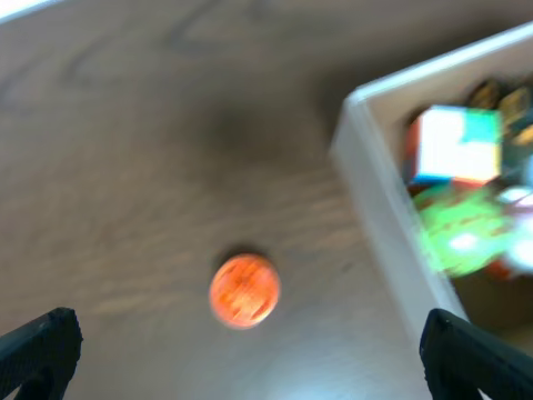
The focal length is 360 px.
end effector tip to the orange toy distance	19 centimetres
